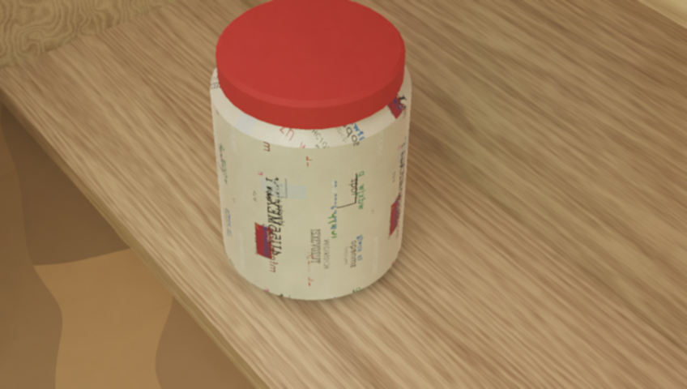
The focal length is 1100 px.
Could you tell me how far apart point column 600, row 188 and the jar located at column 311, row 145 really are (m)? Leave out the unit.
0.138
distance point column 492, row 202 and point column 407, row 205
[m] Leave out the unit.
0.044
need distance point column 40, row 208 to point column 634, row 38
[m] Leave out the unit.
0.315
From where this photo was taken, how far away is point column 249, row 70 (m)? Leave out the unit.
0.450
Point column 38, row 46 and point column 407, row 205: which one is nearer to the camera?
point column 407, row 205
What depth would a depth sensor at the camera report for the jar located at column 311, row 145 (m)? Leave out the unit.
0.445
